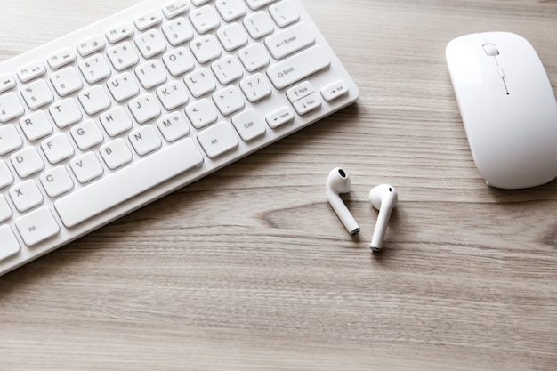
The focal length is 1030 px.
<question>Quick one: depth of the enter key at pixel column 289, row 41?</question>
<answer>The enter key at pixel column 289, row 41 sits about 24.5 inches away.</answer>
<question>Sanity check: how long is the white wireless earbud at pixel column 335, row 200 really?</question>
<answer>1.5 inches, roughly.</answer>
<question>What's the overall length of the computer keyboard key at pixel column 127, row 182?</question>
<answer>About 3.4 inches, I think.</answer>
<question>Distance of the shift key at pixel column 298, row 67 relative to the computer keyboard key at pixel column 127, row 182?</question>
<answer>About 4.9 inches apart.</answer>
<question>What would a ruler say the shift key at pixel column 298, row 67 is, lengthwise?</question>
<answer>Best guess, 1.4 inches.</answer>
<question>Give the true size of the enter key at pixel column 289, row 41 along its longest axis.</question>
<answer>I'd put the enter key at pixel column 289, row 41 at 1.1 inches.</answer>
